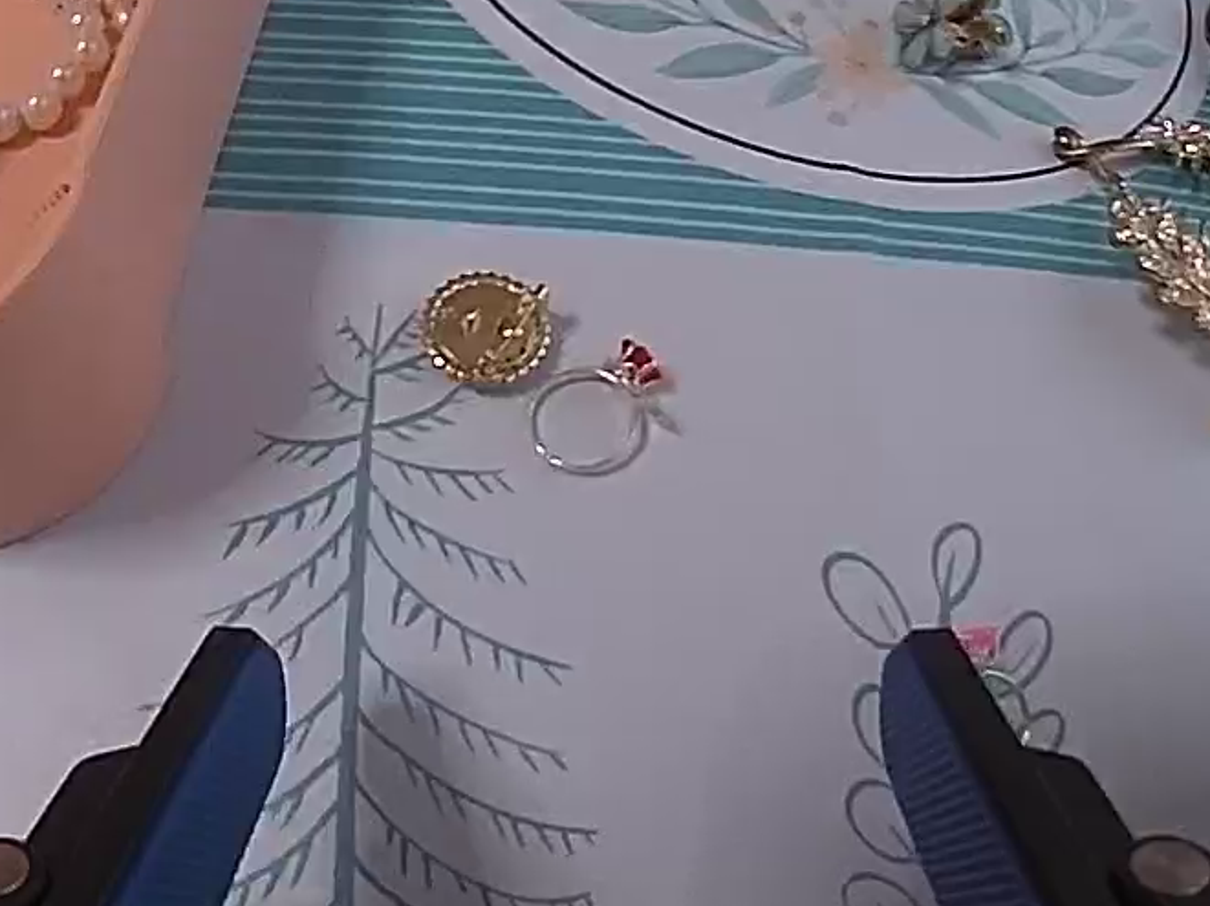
If you guide a person sharing the camera's view toward the pink tray at <141, 211> by clock directions, with 12 straight ahead, is it closer to 9 o'clock or 3 o'clock?
9 o'clock

Where would you grab the pink tray at <141, 211>, its left or right side, to pull it out toward the nearest side edge of the image?
left

